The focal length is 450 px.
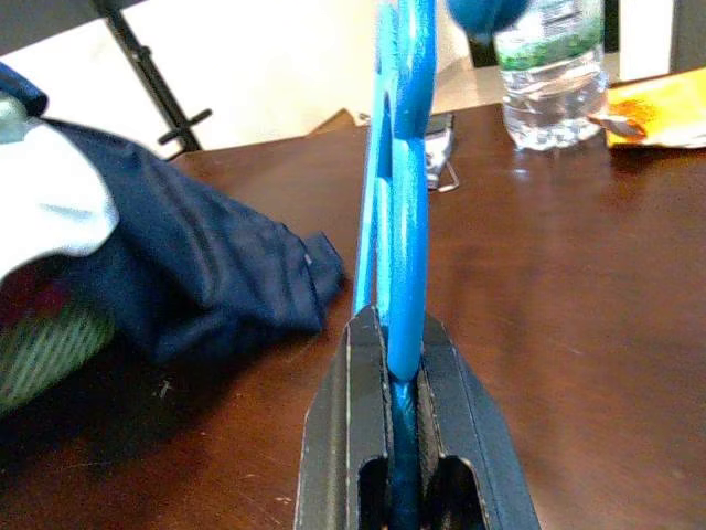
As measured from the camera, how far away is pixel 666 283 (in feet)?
0.82

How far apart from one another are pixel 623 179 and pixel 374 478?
34.7 cm

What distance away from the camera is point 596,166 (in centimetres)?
36.2

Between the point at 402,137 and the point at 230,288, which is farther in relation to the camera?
the point at 230,288

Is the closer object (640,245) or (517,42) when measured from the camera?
(640,245)

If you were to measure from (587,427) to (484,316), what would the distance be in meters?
0.09

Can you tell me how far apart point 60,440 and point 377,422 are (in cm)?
32.2

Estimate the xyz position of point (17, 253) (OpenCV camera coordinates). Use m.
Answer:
(-0.156, -0.003, 0.203)

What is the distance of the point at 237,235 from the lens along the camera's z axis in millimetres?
306

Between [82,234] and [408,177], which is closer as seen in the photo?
[408,177]

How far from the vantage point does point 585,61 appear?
35.8 centimetres

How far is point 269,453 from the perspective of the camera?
0.807 ft

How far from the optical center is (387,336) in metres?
0.09

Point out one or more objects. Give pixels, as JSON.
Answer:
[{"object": "blue wire", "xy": [403, 221]}]

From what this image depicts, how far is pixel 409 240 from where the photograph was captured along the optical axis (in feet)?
0.23

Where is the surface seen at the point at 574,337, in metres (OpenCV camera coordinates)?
(0.116, 0.041, 0.240)

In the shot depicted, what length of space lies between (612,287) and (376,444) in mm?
241

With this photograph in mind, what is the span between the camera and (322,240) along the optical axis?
373mm
